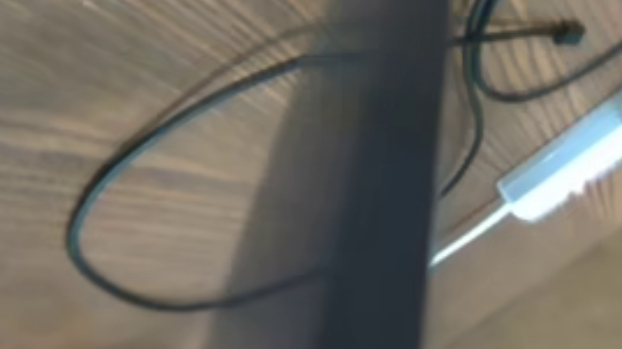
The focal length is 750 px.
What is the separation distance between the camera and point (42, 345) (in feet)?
1.445

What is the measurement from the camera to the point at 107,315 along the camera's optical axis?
0.443 m

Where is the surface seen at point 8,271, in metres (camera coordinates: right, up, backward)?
(-0.141, -0.046, -0.362)

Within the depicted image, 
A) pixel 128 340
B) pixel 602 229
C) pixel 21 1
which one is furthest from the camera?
pixel 602 229

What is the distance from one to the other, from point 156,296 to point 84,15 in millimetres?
231

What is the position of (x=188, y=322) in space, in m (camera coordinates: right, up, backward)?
(-0.082, -0.100, -0.508)

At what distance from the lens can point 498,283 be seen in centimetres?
81.0

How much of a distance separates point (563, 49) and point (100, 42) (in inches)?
10.61

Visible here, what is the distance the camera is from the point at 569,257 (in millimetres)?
879

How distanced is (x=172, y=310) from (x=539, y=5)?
0.284 meters

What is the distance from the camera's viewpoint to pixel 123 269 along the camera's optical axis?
0.410 meters

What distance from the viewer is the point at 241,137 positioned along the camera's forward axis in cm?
35.9

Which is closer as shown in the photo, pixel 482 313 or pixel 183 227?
pixel 183 227

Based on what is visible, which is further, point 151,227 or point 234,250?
point 234,250

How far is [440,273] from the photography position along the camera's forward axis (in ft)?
2.247

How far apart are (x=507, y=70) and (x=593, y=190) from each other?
1.071 ft

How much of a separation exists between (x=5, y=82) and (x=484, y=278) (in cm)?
58.8

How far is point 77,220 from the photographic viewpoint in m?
0.350

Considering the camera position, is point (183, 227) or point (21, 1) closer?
point (21, 1)

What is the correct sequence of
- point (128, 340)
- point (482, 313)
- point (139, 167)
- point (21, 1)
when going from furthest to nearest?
point (482, 313)
point (128, 340)
point (139, 167)
point (21, 1)

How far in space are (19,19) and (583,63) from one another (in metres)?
0.332

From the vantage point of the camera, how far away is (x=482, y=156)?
503 millimetres

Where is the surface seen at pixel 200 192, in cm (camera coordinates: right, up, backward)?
(-5.4, -1.0, -38.2)
